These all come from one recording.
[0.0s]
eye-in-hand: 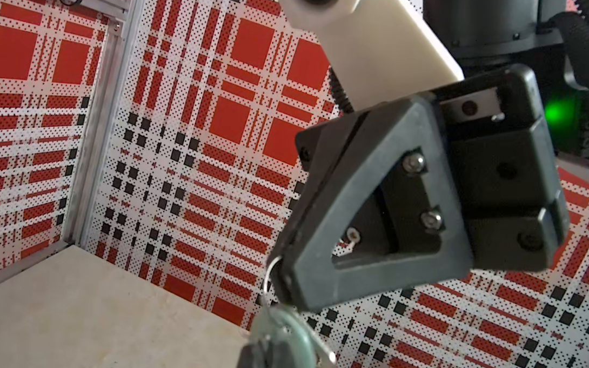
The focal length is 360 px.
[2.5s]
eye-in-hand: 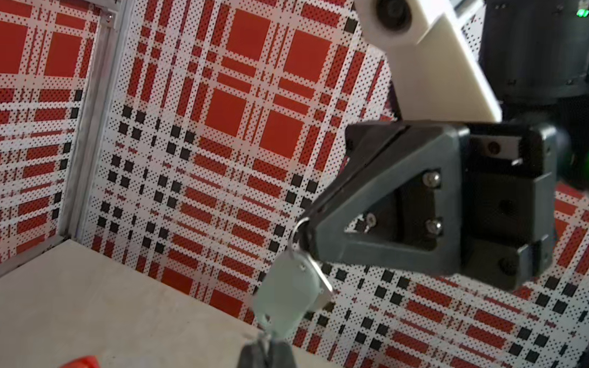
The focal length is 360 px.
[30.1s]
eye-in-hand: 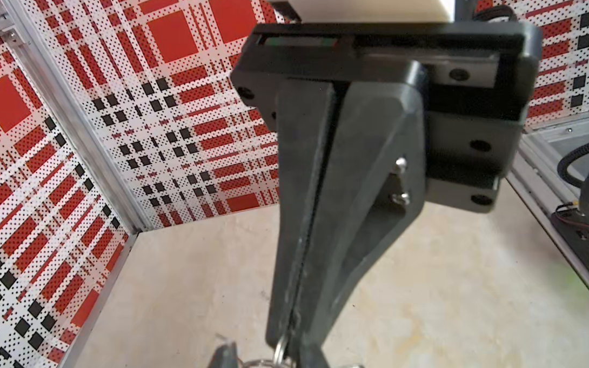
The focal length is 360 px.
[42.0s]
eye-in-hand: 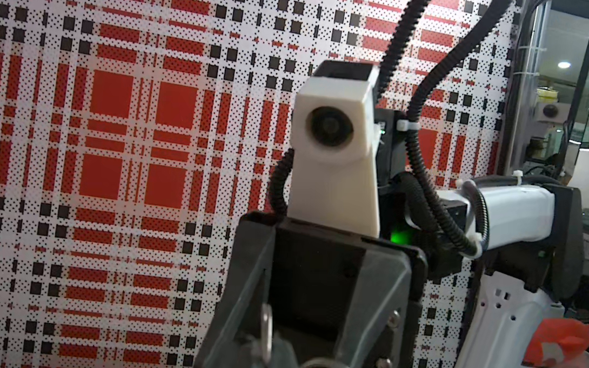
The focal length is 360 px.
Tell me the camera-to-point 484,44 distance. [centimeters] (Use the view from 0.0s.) 19.3 cm
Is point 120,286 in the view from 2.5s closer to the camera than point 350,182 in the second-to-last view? no
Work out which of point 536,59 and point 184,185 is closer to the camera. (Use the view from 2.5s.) point 536,59
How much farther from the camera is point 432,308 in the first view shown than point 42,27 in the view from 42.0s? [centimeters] 13.6 cm
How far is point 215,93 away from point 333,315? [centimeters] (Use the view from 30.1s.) 59.5 cm
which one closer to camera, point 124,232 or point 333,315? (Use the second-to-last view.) point 333,315
